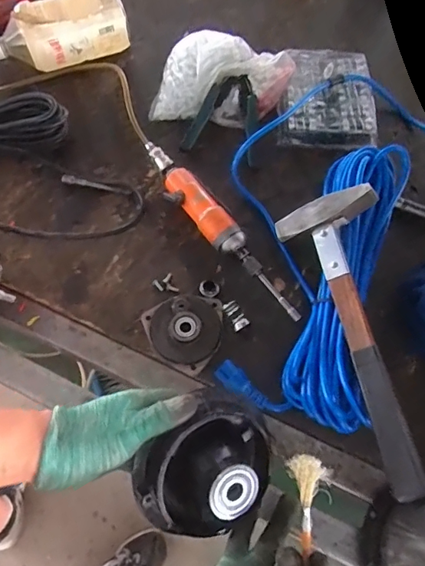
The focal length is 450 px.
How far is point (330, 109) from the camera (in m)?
0.665
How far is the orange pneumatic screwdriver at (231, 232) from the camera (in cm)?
59.3
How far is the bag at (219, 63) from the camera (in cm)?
68.5
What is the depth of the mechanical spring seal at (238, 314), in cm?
55.0
